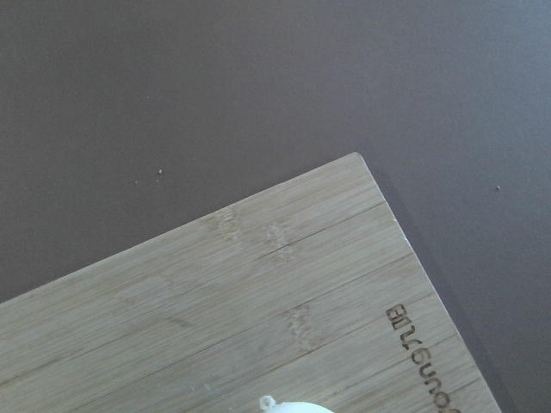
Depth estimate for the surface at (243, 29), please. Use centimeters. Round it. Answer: Somewhere near 27 cm.
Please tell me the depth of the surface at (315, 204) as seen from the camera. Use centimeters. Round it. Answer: Close to 22 cm.
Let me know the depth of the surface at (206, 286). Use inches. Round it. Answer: The depth is 8 in.
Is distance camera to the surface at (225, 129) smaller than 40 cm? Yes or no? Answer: Yes
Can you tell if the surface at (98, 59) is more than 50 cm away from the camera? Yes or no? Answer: No
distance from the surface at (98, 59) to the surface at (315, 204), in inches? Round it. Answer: Somewhere around 7 in.
